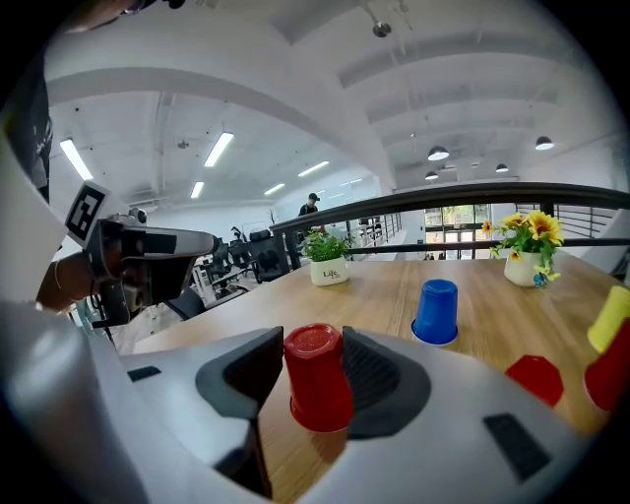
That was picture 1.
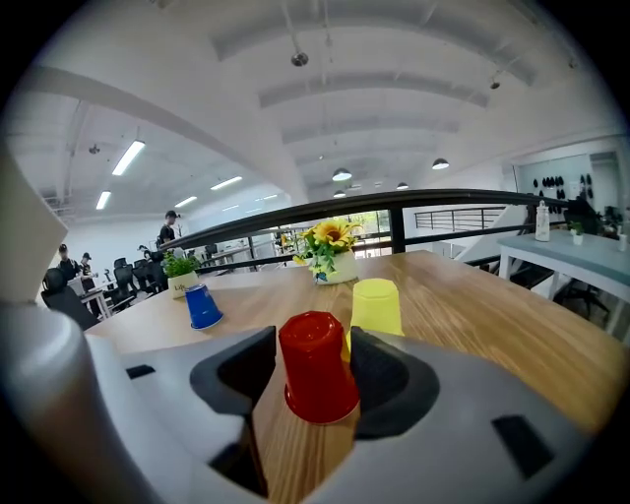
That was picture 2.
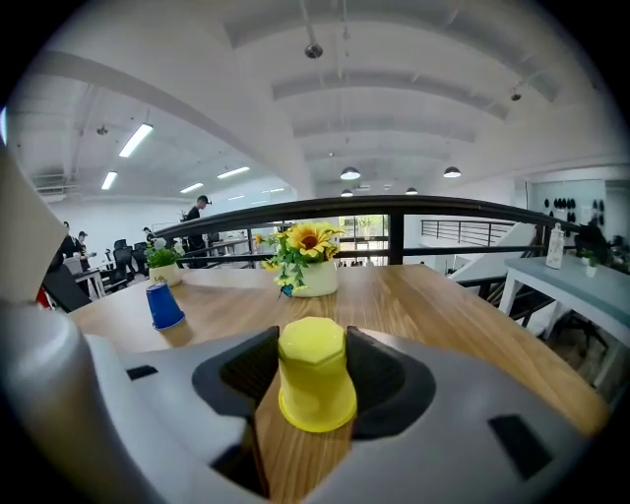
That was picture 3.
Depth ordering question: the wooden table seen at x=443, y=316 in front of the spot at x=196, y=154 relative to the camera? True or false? true
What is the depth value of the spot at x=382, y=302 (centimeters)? 26.8
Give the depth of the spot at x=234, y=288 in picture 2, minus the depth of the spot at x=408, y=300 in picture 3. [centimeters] 19.2
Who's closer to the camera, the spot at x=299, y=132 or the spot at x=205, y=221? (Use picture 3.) spot at x=205, y=221
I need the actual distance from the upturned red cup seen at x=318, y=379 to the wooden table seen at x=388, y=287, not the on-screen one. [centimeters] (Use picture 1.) 33.3
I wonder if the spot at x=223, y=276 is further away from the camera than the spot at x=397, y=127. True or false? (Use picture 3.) false
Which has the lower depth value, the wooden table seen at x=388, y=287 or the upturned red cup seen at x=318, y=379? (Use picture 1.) upturned red cup
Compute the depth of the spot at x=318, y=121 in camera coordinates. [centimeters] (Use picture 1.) 140.3
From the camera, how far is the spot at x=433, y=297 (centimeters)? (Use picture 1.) 16.2
